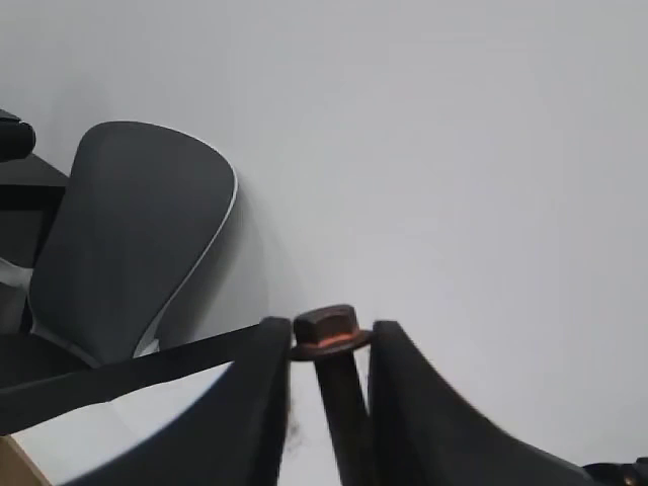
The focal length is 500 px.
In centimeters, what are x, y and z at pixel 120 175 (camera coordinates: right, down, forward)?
(-43.5, -9.8, 107.4)

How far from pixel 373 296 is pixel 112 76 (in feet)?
2.851

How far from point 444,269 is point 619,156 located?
272mm

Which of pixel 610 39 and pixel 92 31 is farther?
pixel 92 31

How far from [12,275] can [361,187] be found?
35.47 inches

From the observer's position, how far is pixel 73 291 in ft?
3.552

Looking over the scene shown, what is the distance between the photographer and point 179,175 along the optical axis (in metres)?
1.003

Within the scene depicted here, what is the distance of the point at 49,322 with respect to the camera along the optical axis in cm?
116.0

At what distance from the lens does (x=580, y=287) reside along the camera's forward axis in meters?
0.647

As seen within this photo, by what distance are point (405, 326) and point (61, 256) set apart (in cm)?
78.8

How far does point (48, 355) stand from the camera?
1.127m

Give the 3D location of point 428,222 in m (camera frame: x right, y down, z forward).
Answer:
(0.159, 0.001, 0.766)

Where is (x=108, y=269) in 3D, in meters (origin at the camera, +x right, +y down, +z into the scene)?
(-0.443, 0.100, 1.032)

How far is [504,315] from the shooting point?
0.705 metres

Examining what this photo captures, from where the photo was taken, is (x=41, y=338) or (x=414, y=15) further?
(x=41, y=338)

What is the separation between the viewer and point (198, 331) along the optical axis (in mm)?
1095

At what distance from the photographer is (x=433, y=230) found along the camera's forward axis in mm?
761

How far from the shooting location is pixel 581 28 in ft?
2.078

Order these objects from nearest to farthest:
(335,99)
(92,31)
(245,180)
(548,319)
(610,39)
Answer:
1. (610,39)
2. (548,319)
3. (335,99)
4. (245,180)
5. (92,31)

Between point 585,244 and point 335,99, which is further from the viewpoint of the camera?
point 335,99

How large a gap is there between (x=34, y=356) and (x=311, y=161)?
766 mm

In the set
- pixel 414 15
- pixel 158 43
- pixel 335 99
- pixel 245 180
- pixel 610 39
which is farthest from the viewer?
pixel 158 43

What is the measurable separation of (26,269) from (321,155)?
0.813 m
